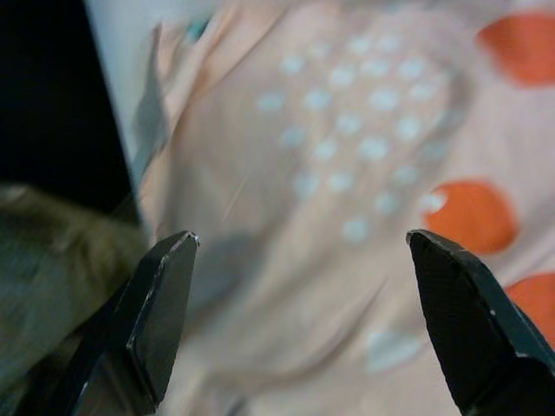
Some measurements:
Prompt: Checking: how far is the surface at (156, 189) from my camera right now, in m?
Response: 0.229 m.

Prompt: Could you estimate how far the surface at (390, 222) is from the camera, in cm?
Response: 20.0 cm.

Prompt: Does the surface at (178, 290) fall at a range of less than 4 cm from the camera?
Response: Nope.

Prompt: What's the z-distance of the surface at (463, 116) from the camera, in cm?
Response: 21.5 cm.

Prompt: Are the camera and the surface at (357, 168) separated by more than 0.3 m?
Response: Nope.

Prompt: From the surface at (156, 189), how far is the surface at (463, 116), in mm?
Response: 197 mm.

